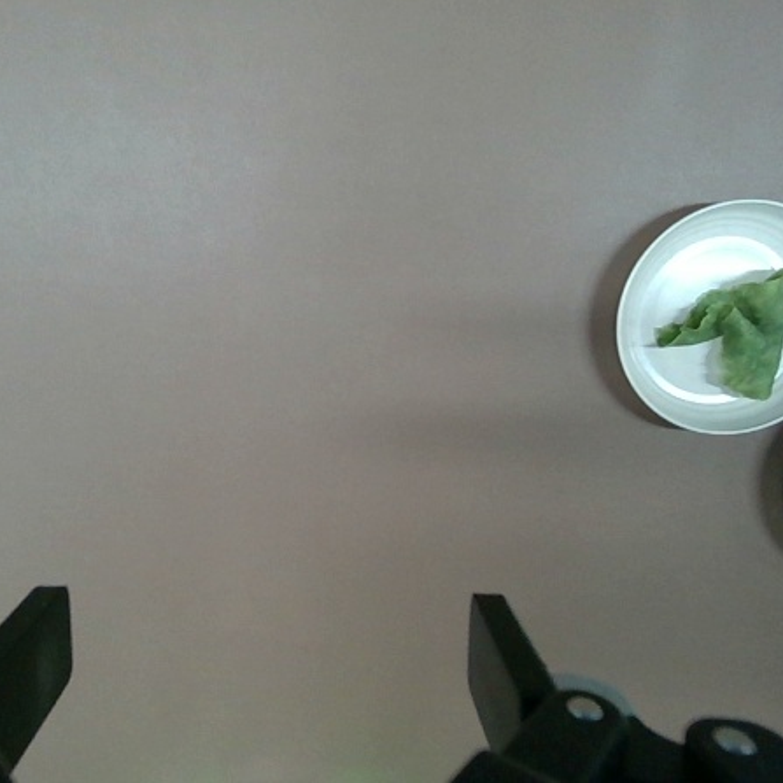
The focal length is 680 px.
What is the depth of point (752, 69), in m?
0.549
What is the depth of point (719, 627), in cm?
63.9
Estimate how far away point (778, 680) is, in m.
0.648
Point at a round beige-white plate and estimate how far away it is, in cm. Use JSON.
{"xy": [734, 240], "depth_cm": 56.4}
